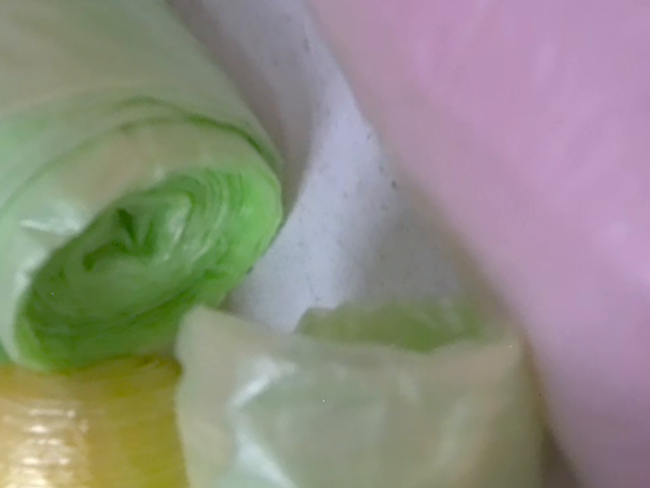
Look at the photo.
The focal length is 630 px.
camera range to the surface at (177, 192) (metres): 0.102
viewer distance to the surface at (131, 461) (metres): 0.108
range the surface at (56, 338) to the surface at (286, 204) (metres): 0.045
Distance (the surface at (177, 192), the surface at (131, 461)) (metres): 0.043
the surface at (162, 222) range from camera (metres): 0.108
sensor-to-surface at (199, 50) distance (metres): 0.113
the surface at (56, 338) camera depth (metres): 0.107
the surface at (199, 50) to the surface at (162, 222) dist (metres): 0.027
